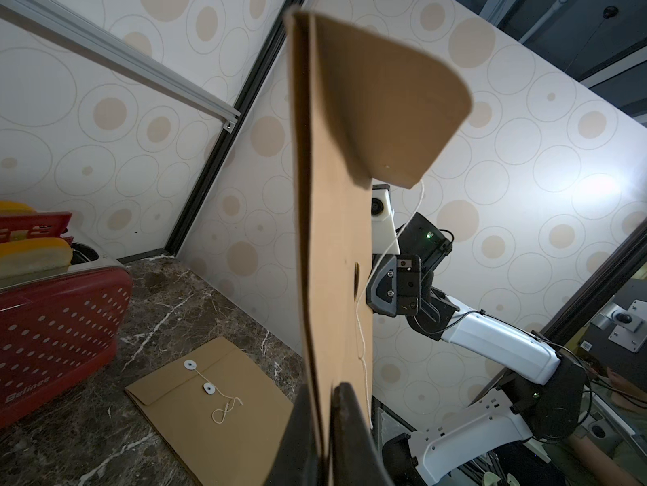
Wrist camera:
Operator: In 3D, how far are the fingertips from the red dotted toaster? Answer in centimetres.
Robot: 37.6 cm
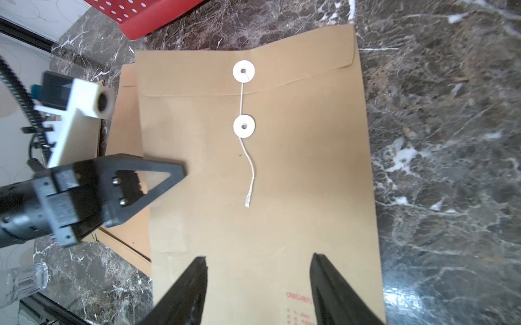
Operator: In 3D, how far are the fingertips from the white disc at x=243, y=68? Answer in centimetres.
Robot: 20.3 cm
